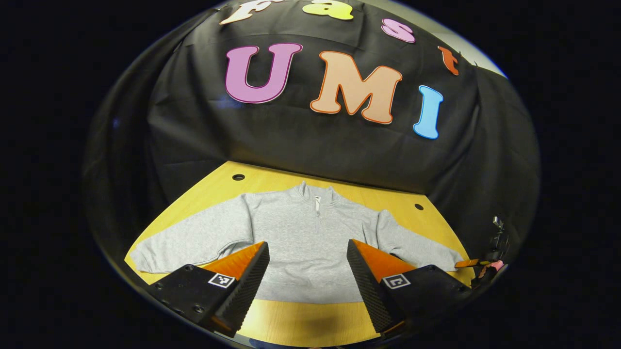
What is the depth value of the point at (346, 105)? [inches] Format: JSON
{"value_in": 19.4}

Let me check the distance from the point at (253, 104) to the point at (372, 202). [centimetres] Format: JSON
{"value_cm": 64.1}

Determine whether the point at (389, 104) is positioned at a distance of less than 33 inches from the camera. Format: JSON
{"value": true}

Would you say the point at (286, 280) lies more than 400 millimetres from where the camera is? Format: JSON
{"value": false}

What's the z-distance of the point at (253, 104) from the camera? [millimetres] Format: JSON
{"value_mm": 511}

